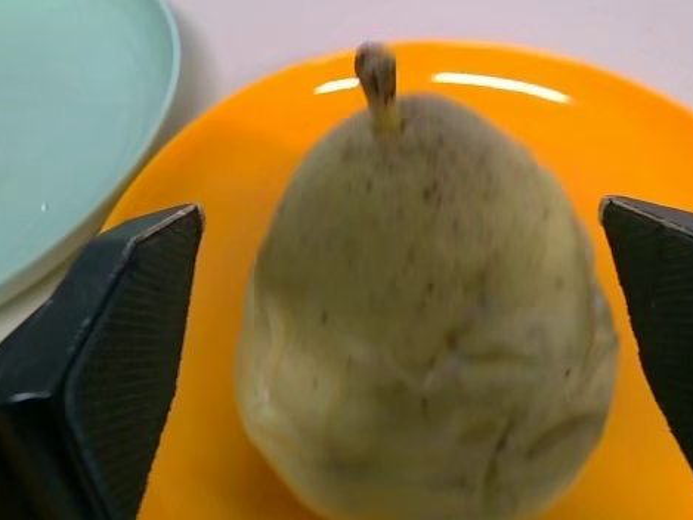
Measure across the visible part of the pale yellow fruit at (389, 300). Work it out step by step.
True span ≈ 6.8 cm
Endpoints: (266, 233), (607, 419)
Span in the image = √((607 − 266)² + (419 − 233)²) = 388 px
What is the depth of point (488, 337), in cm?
8.5
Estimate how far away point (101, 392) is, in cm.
6.3
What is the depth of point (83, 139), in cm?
19.3
